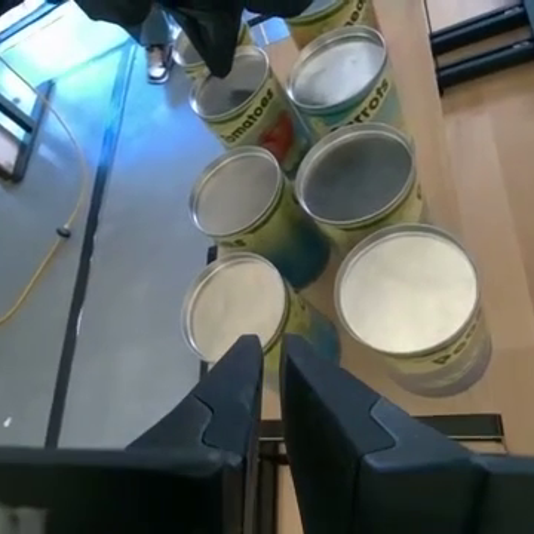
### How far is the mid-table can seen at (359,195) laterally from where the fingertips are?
2.6 in to the right

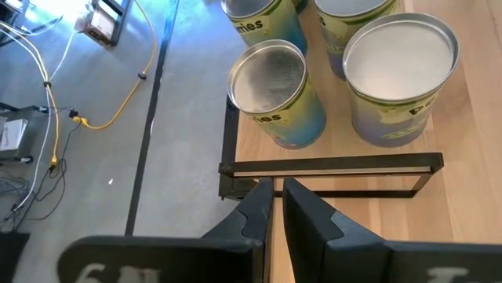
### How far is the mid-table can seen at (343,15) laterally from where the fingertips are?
2.4 in to the right

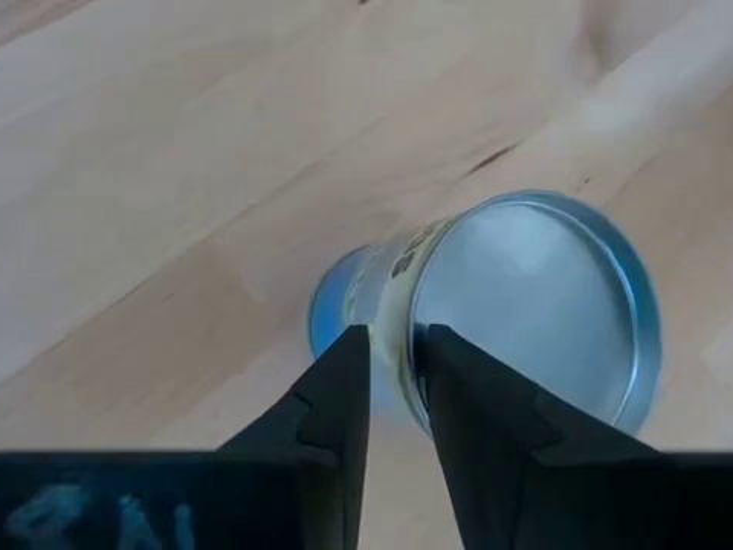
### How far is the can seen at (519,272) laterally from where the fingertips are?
1.3 in to the right

